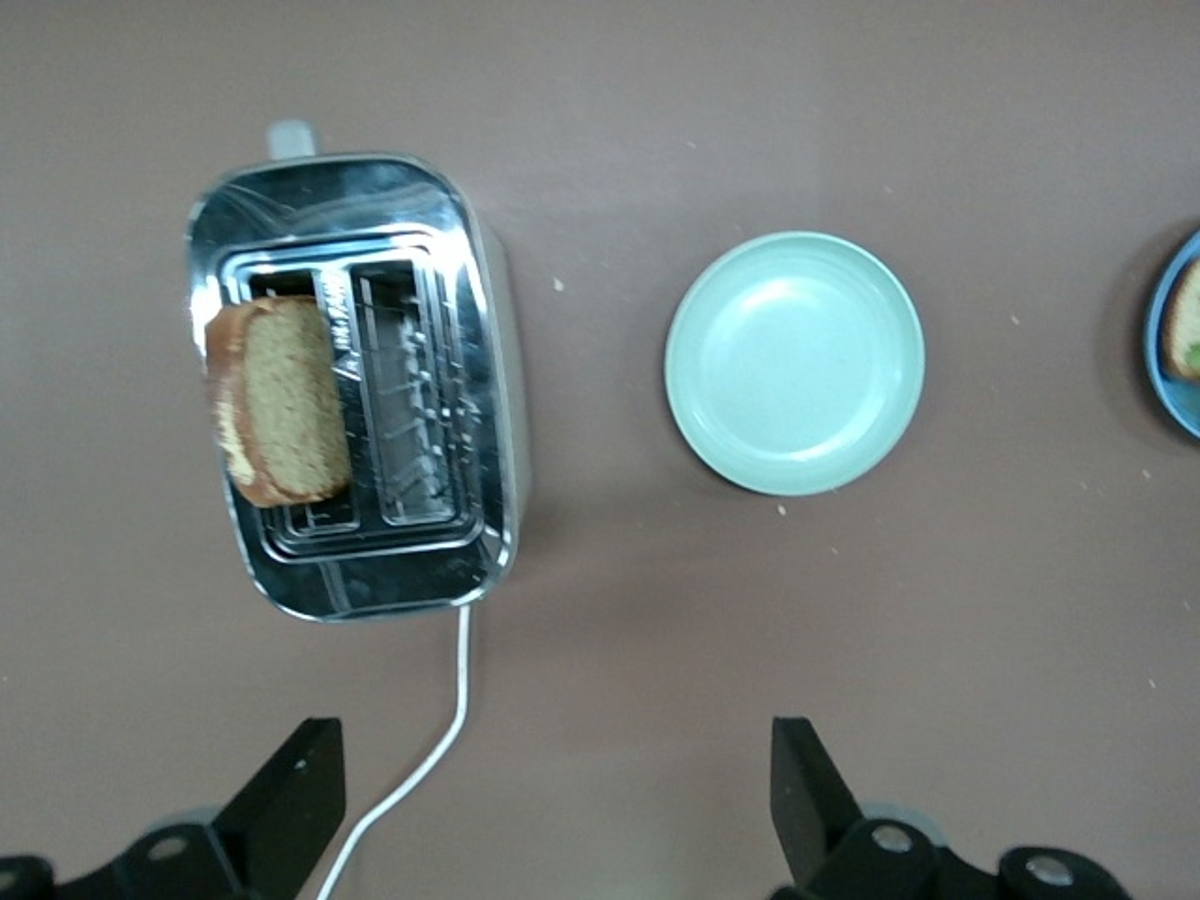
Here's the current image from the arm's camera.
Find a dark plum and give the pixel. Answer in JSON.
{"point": null}

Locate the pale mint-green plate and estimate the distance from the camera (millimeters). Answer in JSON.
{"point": [797, 362], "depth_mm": 570}

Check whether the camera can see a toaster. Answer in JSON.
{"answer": true}

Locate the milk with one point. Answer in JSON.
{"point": null}

